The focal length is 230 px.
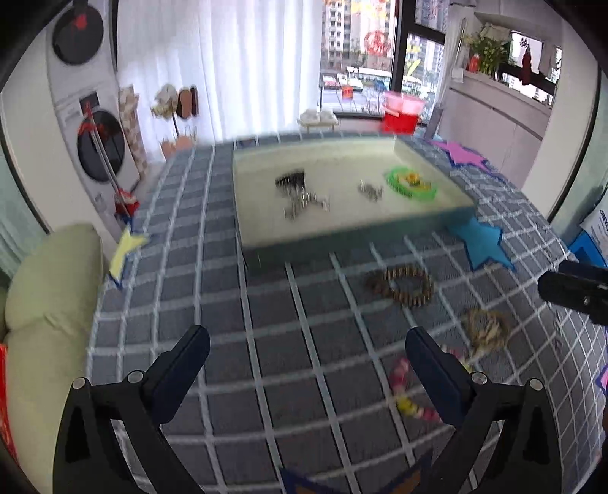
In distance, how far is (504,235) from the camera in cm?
25.0

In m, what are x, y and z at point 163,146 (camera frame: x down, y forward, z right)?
(-0.832, 1.347, -1.053)

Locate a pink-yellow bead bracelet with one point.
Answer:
[409,395]

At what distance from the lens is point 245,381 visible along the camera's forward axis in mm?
147

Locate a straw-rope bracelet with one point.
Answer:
(488,329)

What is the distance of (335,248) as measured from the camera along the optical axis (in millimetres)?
216

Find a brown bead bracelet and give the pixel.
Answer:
[403, 285]

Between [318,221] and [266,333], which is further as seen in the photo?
[318,221]

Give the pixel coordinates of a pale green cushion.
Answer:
(46, 304)

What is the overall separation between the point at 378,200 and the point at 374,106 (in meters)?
2.06

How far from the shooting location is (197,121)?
1.46 metres

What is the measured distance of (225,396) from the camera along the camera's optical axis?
0.455 feet

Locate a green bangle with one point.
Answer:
(410, 183)

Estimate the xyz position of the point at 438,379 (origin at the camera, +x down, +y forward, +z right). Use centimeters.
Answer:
(4.5, 7.0, 5.0)

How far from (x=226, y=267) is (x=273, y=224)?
68mm

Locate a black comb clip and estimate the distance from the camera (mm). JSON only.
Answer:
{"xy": [291, 179], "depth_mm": 281}

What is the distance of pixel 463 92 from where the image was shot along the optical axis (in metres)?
1.26

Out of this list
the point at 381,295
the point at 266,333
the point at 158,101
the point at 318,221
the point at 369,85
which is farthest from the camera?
the point at 369,85

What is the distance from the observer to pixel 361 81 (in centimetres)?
156.9

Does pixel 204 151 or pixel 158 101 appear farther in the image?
pixel 158 101

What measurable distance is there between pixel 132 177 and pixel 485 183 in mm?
1944

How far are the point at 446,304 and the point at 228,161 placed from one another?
0.38 meters

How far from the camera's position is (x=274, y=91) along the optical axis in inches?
55.99
